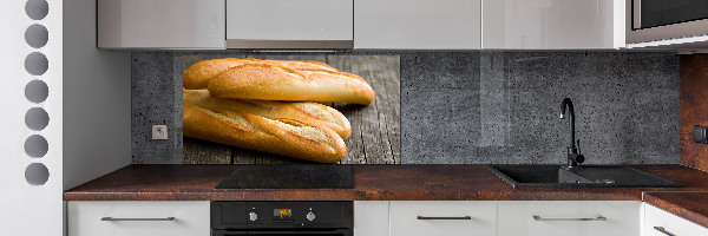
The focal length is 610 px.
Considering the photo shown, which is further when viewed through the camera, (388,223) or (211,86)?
(211,86)

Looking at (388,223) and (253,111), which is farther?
(253,111)

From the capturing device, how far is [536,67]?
2744 mm

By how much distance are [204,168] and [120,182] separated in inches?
18.3

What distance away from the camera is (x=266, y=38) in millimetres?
2350

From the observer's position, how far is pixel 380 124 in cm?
275

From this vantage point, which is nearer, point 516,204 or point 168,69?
point 516,204

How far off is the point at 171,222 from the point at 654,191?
64.7 inches

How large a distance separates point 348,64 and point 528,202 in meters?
1.04

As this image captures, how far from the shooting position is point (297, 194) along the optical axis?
206 centimetres

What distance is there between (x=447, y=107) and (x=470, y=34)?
0.49 meters

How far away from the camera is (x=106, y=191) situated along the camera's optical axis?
209 centimetres

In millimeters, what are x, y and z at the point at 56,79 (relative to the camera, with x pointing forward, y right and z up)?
(2080, -1018, 131)

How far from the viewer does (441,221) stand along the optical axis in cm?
210

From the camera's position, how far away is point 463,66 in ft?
9.01

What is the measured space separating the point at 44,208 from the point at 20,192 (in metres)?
0.10

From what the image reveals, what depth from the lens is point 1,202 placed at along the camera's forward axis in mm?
2109

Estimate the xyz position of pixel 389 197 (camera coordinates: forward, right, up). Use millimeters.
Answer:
(2080, 123, -272)

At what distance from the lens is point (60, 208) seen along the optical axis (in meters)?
2.08

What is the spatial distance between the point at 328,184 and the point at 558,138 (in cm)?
118

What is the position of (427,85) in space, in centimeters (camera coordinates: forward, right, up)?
(275, 33, 15)
